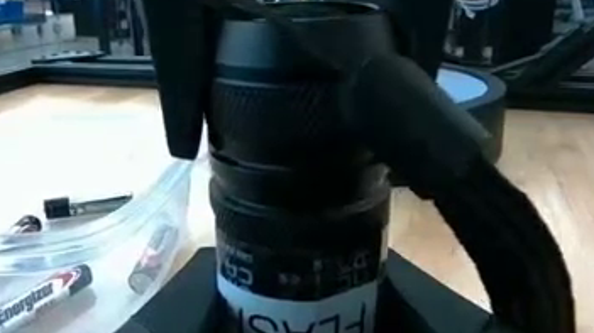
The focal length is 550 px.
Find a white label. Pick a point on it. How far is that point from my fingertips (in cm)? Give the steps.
Where the fingertips would meet: at (294, 272), depth ≈ 11.0 cm
White label: at (285, 323), depth ≈ 7.4 cm
Ahead = object depth - fingertip depth = 7.4 - 11.0 = -3.6 cm
Right of the fingertips ≈ -0.5 cm
Down from the fingertips ≈ 0.1 cm
Straight-line distance = √(ahead² + right² + down²) = √((-3.6)² + (-0.5)² + 0.1²) = 3.6 cm
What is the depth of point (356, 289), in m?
0.081
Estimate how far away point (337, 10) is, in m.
0.077
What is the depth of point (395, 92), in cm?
6.6
